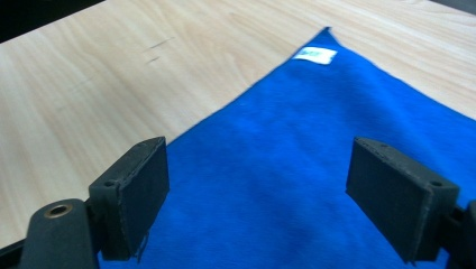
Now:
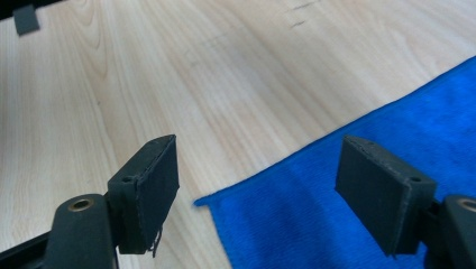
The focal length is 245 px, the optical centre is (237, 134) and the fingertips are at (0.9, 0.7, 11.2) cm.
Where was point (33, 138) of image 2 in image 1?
out of view
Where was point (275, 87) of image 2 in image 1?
[128, 116]
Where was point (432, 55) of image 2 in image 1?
[253, 68]
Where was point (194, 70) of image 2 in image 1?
[60, 114]
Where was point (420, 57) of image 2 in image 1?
[244, 71]
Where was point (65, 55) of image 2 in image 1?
out of view
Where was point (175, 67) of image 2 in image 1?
[43, 115]
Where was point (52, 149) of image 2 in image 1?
out of view
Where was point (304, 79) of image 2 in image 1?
[153, 104]
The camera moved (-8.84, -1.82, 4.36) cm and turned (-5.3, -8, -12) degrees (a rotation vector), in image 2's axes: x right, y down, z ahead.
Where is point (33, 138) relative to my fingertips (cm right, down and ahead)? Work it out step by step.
Match in image 1: out of view, so can't triangulate
Depth ≈ 17.8 cm
Right of the camera ≈ -15.0 cm
Down from the camera ≈ 0.3 cm
From the fingertips = (right, down, depth) - fingertips = (-15.0, 0.3, 17.8) - (0.9, 0.7, 11.2) = (-15.9, -0.4, 6.6) cm
Between the fingers? no
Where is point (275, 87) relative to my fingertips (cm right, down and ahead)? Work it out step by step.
Match in image 1: (128, 116)
Lens distortion: small
Without the rotation = (128, 116) rotated by (5.3, 8, 12) degrees = (173, 76)
Parallax in x = 173 - 275 = -102 px
Pixels from centre = 173 - 237 = -64 px
Depth = (focal length · move right - pixels from centre · move ahead) / parallax = (245 · (-8.84) - (-64) · 4.36) / (-102) = (-2165.8 - (-279.04)) / (-102) = -1886.76 / (-102) = 18.5 cm
Right of the camera = (x - centre x) · depth / focal length = (275 - 237) · 18.5 / 245 = 2.9 cm
Down from the camera = (y - centre y) · depth / focal length = (87 - 134) · 18.5 / 245 = -3.5 cm
From the fingertips = (right, down, depth) - fingertips = (2.9, -3.5, 18.5) - (0.9, 0.7, 11.2) = (2.0, -4.2, 7.3) cm
Between the fingers? no
